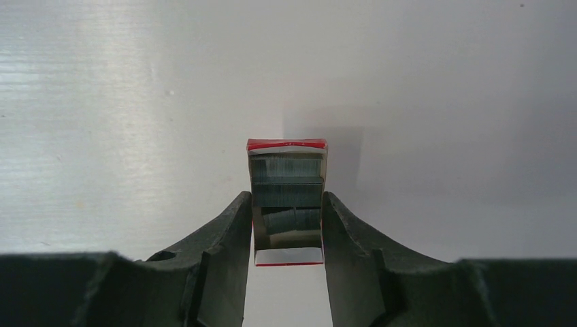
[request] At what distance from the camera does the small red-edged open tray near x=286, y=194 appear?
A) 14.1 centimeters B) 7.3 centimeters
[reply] A) 14.1 centimeters
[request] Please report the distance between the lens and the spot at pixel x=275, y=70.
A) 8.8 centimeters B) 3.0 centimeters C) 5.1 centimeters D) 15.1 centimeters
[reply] D) 15.1 centimeters
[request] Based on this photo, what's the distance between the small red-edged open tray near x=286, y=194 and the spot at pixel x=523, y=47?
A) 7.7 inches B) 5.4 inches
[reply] B) 5.4 inches
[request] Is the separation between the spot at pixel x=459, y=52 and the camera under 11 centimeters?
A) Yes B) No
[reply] B) No
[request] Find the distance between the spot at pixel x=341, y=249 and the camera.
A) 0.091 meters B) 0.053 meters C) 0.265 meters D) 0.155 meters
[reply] A) 0.091 meters
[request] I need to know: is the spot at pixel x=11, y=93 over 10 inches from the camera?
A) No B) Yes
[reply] A) No
